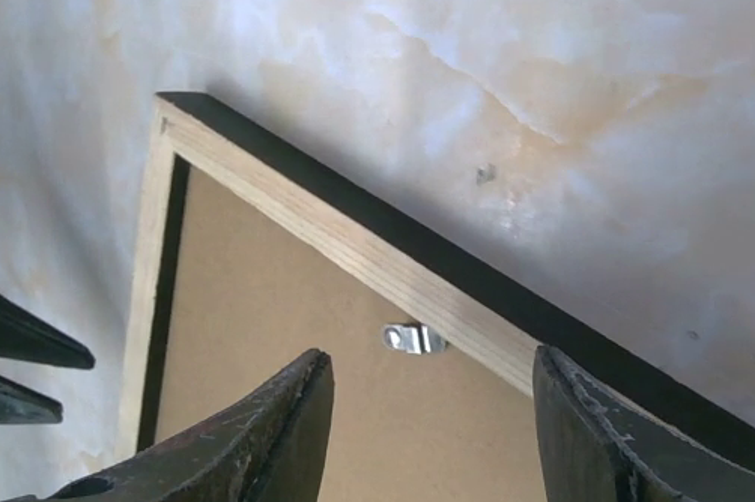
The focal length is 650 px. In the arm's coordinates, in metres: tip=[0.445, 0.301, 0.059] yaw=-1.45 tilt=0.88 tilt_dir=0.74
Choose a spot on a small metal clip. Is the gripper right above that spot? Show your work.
Small metal clip: pixel (408, 337)
Where the gripper would land: (481, 338)
Error right in the picture ≈ -0.031 m
Error up in the picture ≈ -0.007 m
Picture right, in the arm's axes = (cos(yaw), sin(yaw)) = (cos(-1.45), sin(-1.45)) = (0.121, -0.993)
Picture up, in the arm's axes = (-sin(yaw), cos(yaw)) = (0.993, 0.121)
Move = error right × picture right + error up × picture up = -0.031 × (0.121, -0.993) + (-0.007) × (0.993, 0.121) = (-0.011, 0.030) m
Target = tip + move = (0.445, 0.301) + (-0.011, 0.030) = (0.434, 0.331) m
Length of the move = √((-0.011)² + 0.030²) = 0.032 m
Lined up (within 0.02 m)? 0.032 ≥ 0.02, so no
